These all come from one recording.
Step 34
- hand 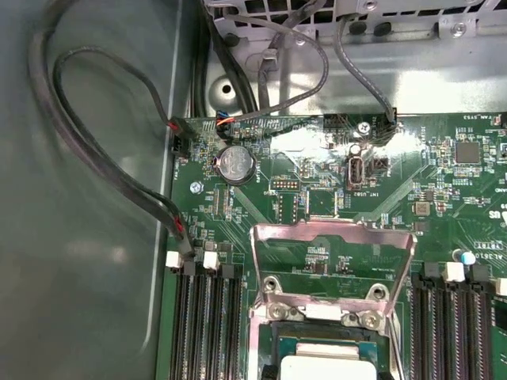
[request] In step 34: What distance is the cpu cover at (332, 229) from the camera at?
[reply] 0.161 m
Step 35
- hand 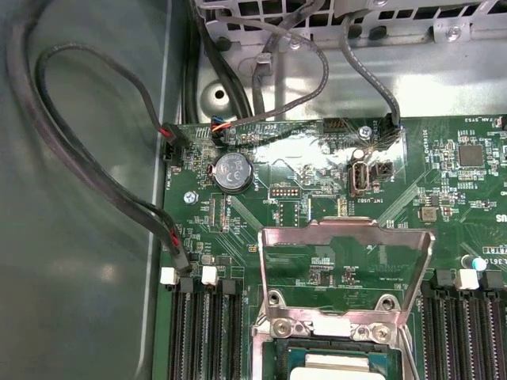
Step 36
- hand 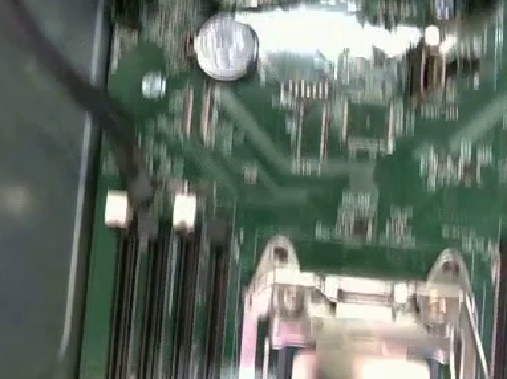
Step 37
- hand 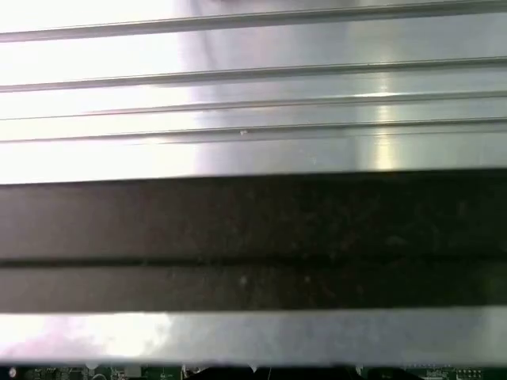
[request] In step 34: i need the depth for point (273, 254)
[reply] 0.163 m
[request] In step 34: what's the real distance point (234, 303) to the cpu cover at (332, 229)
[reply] 0.064 m
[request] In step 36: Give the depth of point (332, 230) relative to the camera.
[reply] 0.165 m
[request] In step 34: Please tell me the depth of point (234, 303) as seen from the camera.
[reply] 0.164 m
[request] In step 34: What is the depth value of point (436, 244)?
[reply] 0.155 m
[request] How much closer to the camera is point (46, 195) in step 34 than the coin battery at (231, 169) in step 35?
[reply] 0.036 m
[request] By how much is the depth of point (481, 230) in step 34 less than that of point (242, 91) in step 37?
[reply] 0.040 m
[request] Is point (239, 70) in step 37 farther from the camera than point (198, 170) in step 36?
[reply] yes
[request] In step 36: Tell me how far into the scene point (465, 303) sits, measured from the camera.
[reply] 0.166 m
